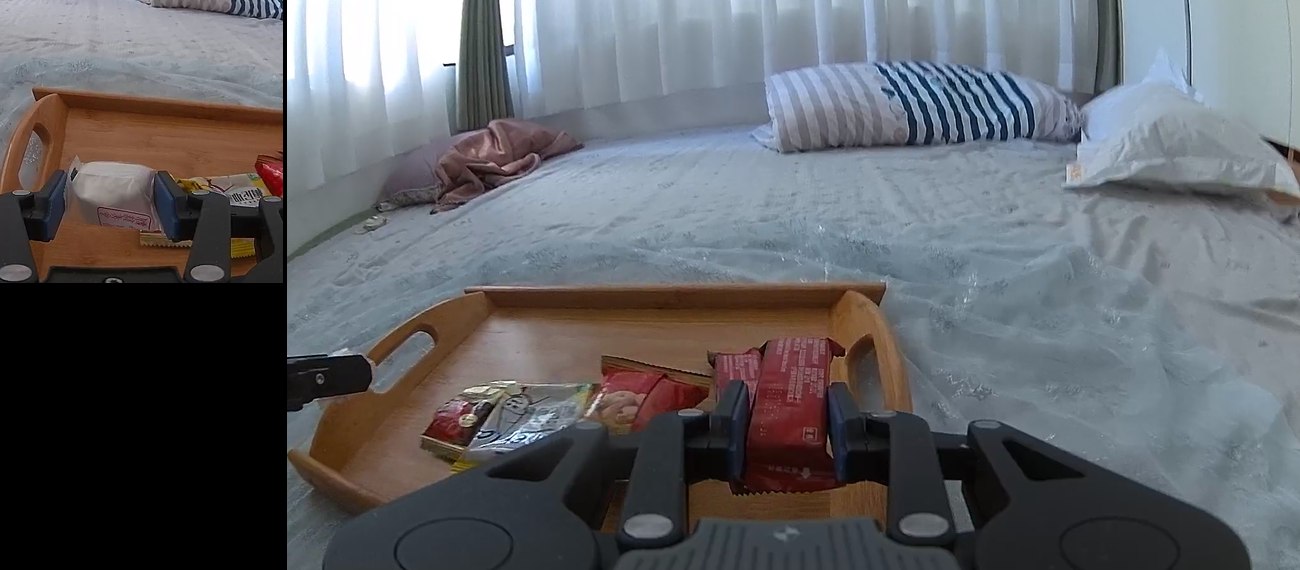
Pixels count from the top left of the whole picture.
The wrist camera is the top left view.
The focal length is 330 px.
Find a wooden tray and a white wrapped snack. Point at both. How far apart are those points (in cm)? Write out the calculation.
Wooden tray: at (177, 108), depth ≈ 35.9 cm
White wrapped snack: at (115, 186), depth ≈ 13.9 cm
Offset across the image ≈ 7.5 cm
Depth offset = 35.9 − 13.9 = 22.0 cm
Straight-line distance = √(offset across the image² + depth offset²) = √(7.5² + 22.0²) = 23.2 cm
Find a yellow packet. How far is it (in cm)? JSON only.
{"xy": [241, 246], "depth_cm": 18.8}
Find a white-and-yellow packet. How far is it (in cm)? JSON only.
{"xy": [241, 189], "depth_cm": 23.6}
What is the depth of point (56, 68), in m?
0.426
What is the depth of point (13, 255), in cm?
6.6
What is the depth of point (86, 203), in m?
0.139
